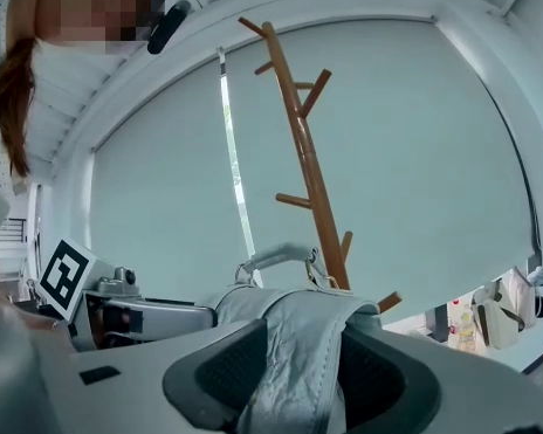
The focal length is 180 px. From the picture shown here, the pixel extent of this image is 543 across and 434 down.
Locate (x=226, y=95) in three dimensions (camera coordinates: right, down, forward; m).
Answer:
(-0.293, -0.748, 0.995)

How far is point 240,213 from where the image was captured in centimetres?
85.4

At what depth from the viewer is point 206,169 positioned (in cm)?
95.2

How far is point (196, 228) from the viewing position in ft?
3.043

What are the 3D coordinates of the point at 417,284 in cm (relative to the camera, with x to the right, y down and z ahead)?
(62.6, 28.8, 57.3)

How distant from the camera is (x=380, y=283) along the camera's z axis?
0.623 meters

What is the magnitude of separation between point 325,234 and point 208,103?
3.842ft

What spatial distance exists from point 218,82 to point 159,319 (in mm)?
1368

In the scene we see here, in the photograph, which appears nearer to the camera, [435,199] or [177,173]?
[435,199]

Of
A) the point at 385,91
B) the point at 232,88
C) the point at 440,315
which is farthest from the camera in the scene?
the point at 232,88

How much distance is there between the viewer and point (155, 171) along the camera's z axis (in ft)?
3.568

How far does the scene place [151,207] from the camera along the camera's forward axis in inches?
41.60

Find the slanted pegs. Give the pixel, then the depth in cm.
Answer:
[295,201], 32.1 cm

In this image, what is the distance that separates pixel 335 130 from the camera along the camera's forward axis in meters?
0.766

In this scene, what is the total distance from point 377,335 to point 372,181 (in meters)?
0.762

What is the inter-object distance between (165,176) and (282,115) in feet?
2.558

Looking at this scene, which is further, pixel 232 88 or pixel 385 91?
pixel 232 88

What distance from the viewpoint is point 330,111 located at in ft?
2.575
